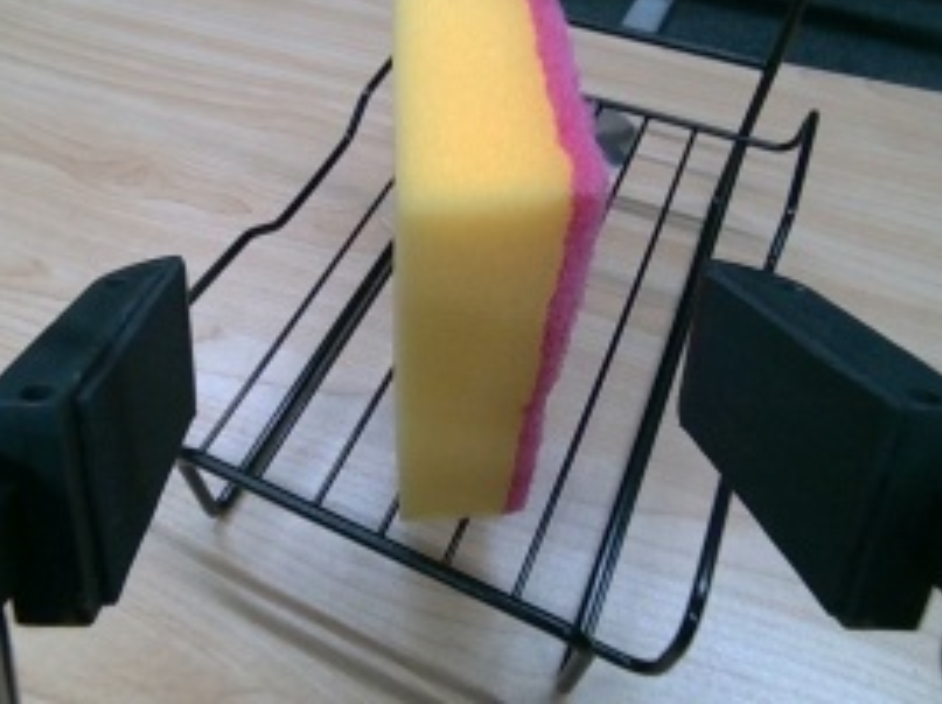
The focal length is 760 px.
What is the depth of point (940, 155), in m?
0.314
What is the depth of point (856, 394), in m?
0.071
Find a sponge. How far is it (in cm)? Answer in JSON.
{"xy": [499, 169], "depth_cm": 10.9}
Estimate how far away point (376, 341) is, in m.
0.268
